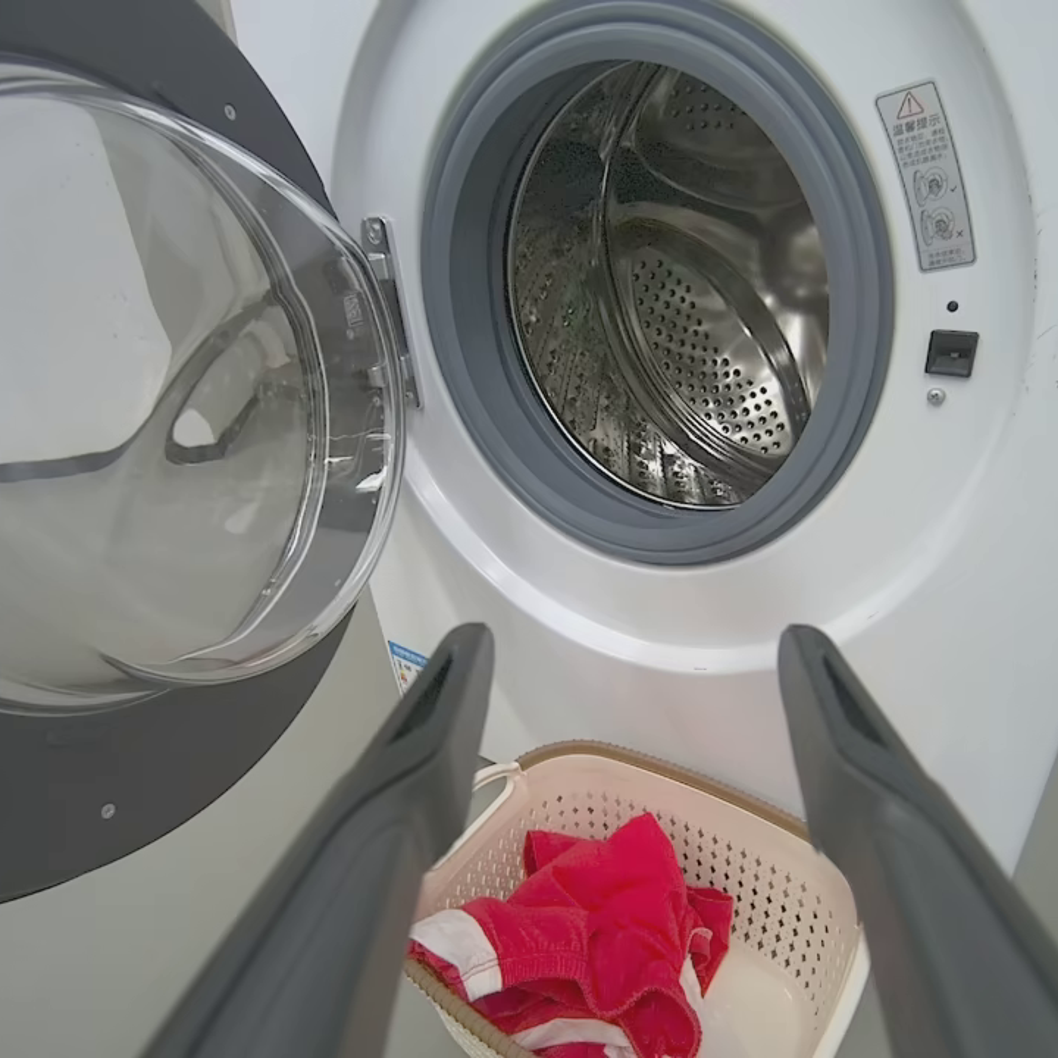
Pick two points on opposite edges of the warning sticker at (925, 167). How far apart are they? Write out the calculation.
True span: about 7.8 cm
Opposite edges: (905, 88), (952, 266)
Span in the image = sqrt((952 - 905)^2 + (266 - 88)^2) = 184 px
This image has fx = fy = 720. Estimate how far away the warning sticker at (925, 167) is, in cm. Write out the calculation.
Distance from the camera = focal length * true span / span in the image = 720 * 7.8 / 184 = 30.5 cm
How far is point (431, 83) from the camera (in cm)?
43.0
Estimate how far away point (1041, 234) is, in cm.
29.1
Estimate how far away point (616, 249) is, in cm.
72.4
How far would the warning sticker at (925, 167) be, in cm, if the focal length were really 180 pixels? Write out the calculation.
Distance from the camera = focal length * true span / span in the image = 180 * 7.8 / 184 = 7.6 cm
